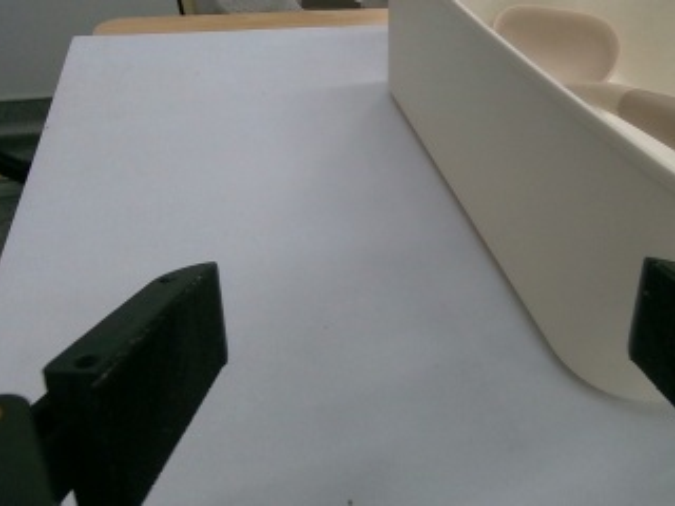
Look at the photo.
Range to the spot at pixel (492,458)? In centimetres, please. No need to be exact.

15 cm

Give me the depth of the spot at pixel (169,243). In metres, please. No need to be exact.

0.22 m

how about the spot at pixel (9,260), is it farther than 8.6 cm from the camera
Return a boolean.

true

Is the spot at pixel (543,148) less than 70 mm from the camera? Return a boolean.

false

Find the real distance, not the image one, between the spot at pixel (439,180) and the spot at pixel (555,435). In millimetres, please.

142 mm

